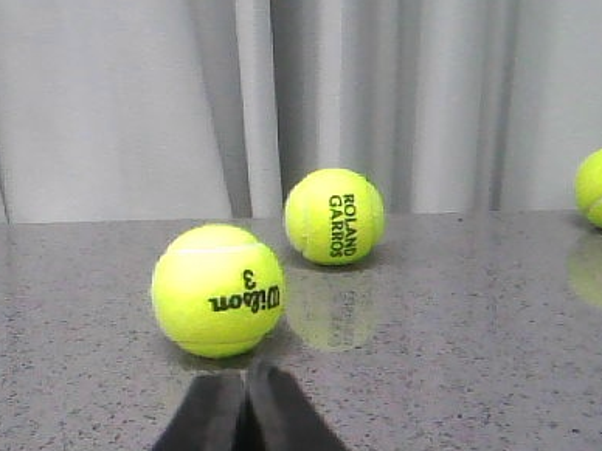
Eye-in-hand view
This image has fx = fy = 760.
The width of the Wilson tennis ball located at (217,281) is 67 millimeters.
